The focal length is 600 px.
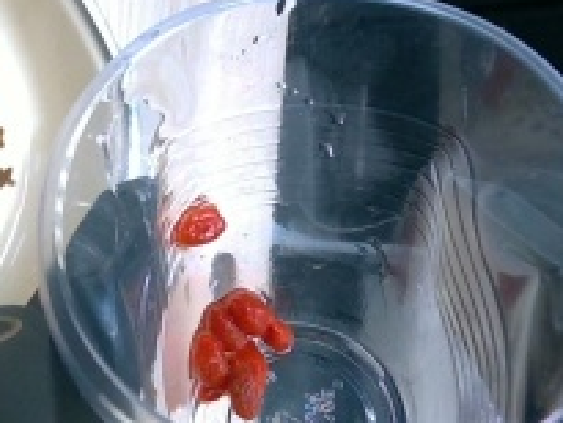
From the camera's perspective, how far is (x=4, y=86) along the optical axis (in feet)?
0.522

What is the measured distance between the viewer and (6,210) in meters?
0.163

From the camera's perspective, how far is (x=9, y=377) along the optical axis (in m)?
0.063

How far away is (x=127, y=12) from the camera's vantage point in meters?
0.357

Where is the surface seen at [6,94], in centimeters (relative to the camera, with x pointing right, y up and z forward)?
(-7.6, 3.2, 16.0)

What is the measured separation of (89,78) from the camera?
16.2 centimetres

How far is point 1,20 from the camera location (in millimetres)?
152

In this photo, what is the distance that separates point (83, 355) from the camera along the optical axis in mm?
72

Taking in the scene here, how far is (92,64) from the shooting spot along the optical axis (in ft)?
0.526

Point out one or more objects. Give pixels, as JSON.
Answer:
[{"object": "clear plastic cup", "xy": [438, 193]}]
